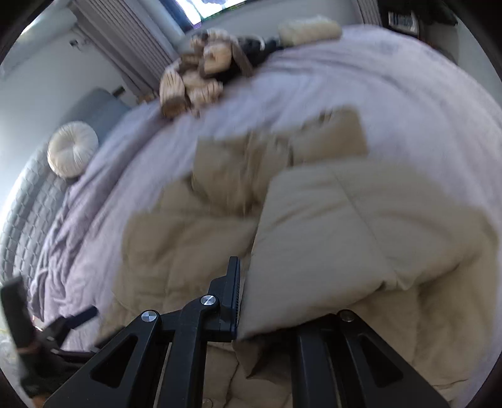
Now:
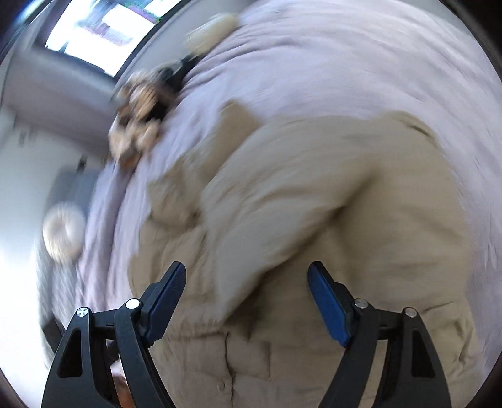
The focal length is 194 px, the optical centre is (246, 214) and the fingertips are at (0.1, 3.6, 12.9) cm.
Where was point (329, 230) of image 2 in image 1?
[415, 293]
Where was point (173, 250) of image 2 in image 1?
[208, 231]
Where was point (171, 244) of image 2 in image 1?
[205, 223]
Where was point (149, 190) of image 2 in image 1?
[200, 148]
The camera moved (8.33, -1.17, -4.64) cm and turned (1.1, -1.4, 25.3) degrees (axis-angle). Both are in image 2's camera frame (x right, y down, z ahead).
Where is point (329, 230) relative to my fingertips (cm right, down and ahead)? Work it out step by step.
In image 1: (415, 293)
Lens distortion: too large to triangulate
Depth: about 13.6 cm
Right of the camera: about 6.3 cm
Down from the camera: about 1.3 cm
From the fingertips = (right, down, depth) - fingertips = (6.3, 1.3, 13.6) - (0.1, 3.6, 12.9) = (6.2, -2.3, 0.7) cm
Between the fingers? no
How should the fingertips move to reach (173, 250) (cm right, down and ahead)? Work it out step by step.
In image 1: (208, 231)
Lens distortion: too large to triangulate
Depth: about 26.7 cm
Right of the camera: about -10.8 cm
Down from the camera: about 5.4 cm
From the fingertips = (right, down, depth) - fingertips = (-10.8, 5.4, 26.7) - (0.1, 3.6, 12.9) = (-10.9, 1.8, 13.8) cm
Between the fingers? no
